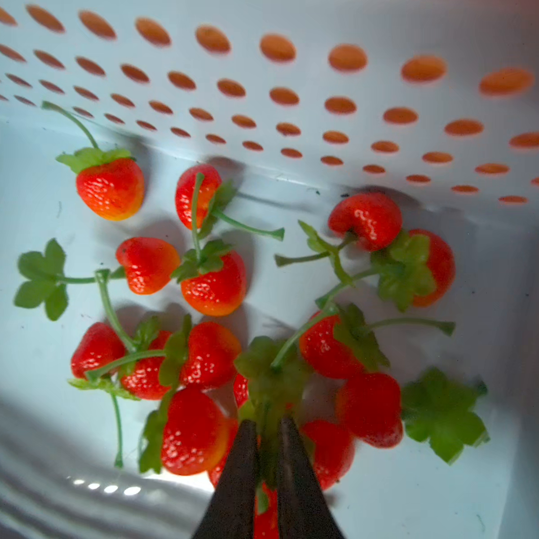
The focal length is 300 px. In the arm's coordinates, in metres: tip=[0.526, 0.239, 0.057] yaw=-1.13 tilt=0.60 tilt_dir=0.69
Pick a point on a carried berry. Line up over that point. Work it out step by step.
Carried berry: at (197, 423)
Where the gripper would land: (270, 436)
Offset right in the picture ~ -0.030 m
Offset up in the picture ~ -0.002 m
Picture right, in the arm's axes = (cos(yaw), sin(yaw)) = (cos(-1.13), sin(-1.13)) = (0.427, -0.904)
Picture up, in the arm's axes = (-sin(yaw), cos(yaw)) = (0.904, 0.427)
Move = offset right * picture right + offset up * picture up = -0.030 * (0.427, -0.904) + (-0.002) * (0.904, 0.427) = (-0.015, 0.026) m
Goal = tip + move = (0.526, 0.239) + (-0.015, 0.026) = (0.511, 0.265) m
Length of the move = sqrt((-0.015)**2 + 0.026**2) = 0.030 m
Lined up to begin with (within 0.02 m)? 0.030 >= 0.02, so no
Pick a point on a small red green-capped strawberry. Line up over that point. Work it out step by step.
Small red green-capped strawberry: at (149, 259)
Where the gripper would land: (270, 436)
Offset right in the picture ~ -0.055 m
Offset up in the picture ~ 0.056 m
Picture right, in the arm's axes = (cos(yaw), sin(yaw)) = (cos(-1.13), sin(-1.13)) = (0.427, -0.904)
Picture up, in the arm's axes = (-sin(yaw), cos(yaw)) = (0.904, 0.427)
Move = offset right * picture right + offset up * picture up = -0.055 * (0.427, -0.904) + 0.056 * (0.904, 0.427) = (0.027, 0.074) m
Goal = tip + move = (0.526, 0.239) + (0.027, 0.074) = (0.553, 0.313) m
Length of the move = sqrt(0.027**2 + 0.074**2) = 0.079 m
Lined up to begin with (within 0.02 m)? 0.079 >= 0.02, so no
